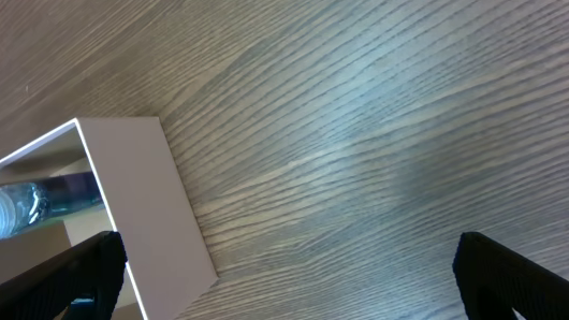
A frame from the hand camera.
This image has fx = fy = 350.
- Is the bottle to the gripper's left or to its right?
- left
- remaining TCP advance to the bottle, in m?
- 0.162 m
